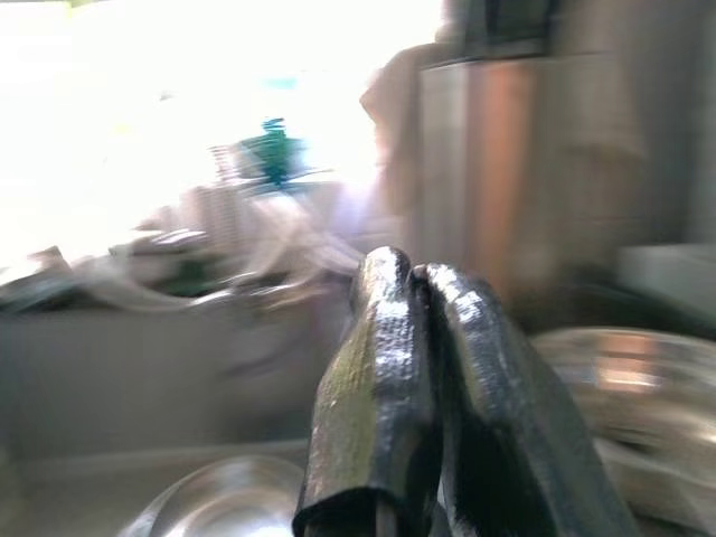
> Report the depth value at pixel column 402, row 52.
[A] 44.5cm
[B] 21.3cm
A
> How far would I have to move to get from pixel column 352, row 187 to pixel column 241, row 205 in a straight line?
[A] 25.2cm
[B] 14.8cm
B
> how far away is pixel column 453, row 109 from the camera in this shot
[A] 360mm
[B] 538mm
A
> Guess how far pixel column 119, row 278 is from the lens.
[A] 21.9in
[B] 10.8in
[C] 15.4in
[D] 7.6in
A
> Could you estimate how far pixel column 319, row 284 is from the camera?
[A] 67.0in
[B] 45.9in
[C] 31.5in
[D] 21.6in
D
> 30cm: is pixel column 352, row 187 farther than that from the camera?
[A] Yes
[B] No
A
